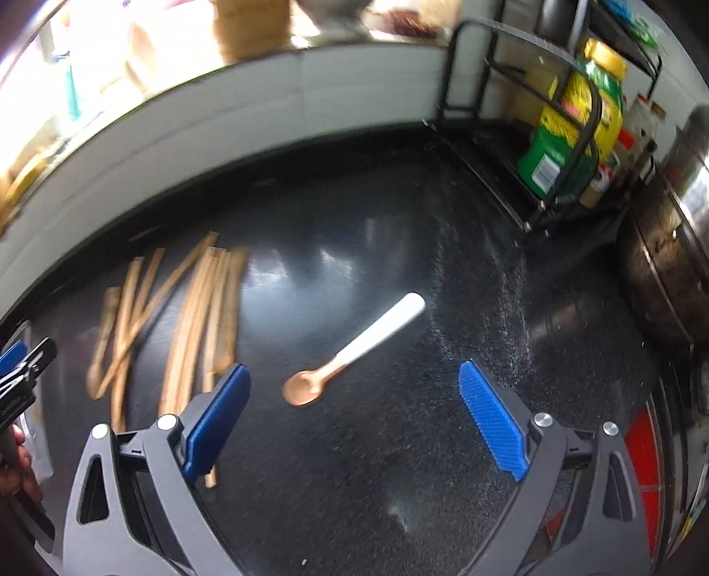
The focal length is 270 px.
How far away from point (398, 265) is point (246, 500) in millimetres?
266

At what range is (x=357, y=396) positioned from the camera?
0.699 feet

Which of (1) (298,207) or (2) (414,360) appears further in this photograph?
(1) (298,207)

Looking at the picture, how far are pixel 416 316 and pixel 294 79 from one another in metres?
0.30

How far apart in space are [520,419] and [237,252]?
289 millimetres

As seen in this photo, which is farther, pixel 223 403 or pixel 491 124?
pixel 491 124

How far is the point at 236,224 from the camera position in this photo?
0.979 feet

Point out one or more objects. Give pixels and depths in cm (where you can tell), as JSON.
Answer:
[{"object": "white-handled copper spoon", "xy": [355, 355], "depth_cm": 22.6}, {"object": "wire rack", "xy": [585, 146]}]

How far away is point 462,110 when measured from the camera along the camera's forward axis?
0.32m

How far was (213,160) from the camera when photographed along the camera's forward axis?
28.5cm

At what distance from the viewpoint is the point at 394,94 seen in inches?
11.68

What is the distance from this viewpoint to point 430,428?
19.9 centimetres

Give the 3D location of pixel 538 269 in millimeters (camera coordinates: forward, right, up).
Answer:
(274, 221, 26)

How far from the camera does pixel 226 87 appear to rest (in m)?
0.21

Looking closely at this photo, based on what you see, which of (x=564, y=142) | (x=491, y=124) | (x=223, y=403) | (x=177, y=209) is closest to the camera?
(x=223, y=403)

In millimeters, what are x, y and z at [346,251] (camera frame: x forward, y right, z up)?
(280, -9, 40)

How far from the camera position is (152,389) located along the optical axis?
20.4 centimetres
